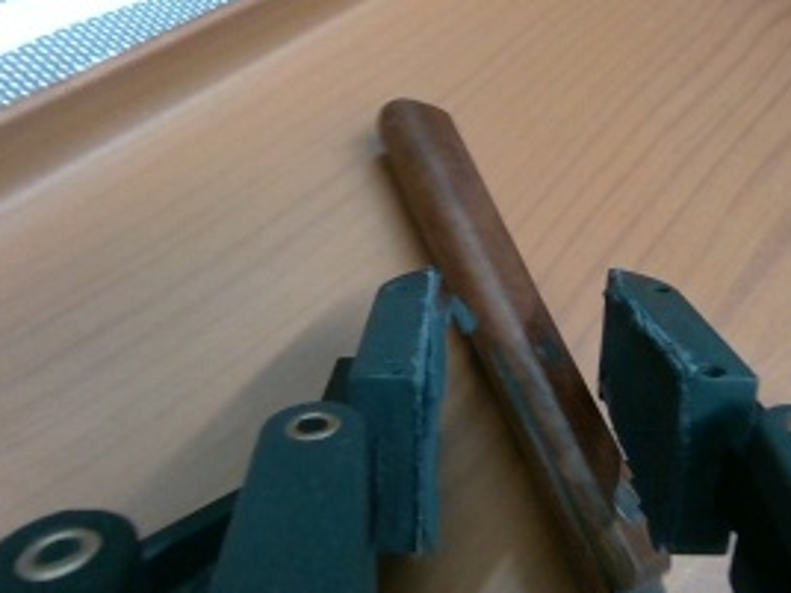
<question>For a person standing where the camera is and facing the same way, which hand, right or left, is farther from the wooden handle?</question>
<answer>Left</answer>
<question>In a list sorted by increasing x-coordinate, would an object exactly at the image centre come after or before the wooden handle?</question>
<answer>Before</answer>
